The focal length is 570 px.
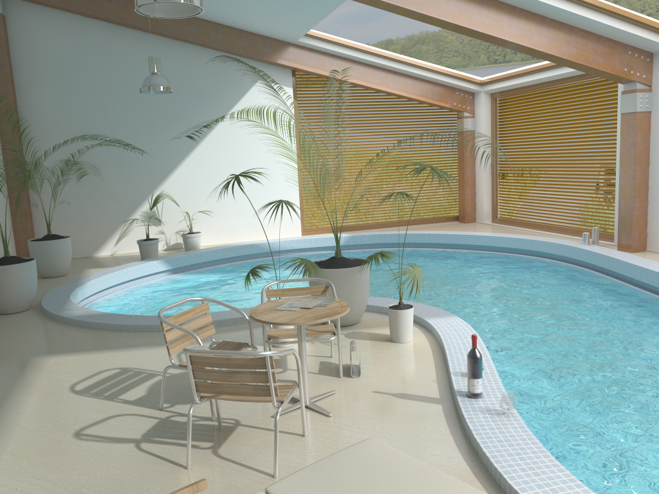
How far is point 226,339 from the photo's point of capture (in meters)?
5.75

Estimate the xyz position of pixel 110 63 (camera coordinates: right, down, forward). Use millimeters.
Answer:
(-4304, -3609, 11210)

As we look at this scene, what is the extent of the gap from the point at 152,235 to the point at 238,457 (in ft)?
30.0

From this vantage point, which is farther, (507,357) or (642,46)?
(642,46)

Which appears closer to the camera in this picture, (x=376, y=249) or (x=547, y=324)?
(x=547, y=324)

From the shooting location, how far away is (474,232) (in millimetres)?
11656

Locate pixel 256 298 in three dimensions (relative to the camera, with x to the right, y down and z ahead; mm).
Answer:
(-1087, 761, 8491)

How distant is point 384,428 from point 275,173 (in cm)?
936

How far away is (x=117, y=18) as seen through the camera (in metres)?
10.9

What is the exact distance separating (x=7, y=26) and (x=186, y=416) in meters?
9.79

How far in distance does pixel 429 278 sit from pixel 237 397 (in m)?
6.17

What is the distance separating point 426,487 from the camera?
2271 mm

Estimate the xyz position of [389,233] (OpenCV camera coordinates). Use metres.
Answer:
(1.27, -0.28, 12.19)

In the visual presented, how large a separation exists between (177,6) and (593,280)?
693cm

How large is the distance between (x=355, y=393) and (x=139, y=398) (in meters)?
1.67

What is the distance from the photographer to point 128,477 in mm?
3284

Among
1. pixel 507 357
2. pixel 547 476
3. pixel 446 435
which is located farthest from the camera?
pixel 507 357

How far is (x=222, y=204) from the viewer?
1225 centimetres

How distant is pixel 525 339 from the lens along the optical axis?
19.9 feet

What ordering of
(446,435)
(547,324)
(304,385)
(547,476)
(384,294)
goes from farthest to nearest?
(384,294) → (547,324) → (304,385) → (446,435) → (547,476)

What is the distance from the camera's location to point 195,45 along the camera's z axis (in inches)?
459

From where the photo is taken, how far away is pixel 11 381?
4.91m

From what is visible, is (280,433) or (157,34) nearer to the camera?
(280,433)
